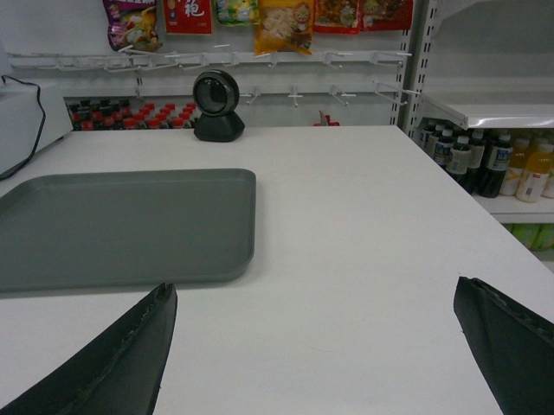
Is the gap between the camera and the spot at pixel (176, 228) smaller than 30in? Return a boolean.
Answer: true
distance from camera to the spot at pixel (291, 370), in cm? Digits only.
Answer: 26.5
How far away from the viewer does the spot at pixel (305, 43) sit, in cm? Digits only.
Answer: 110.1
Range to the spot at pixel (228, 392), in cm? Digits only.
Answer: 24.9
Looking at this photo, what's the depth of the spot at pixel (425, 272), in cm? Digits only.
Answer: 36.4
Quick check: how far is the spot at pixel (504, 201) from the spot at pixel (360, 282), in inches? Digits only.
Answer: 40.8
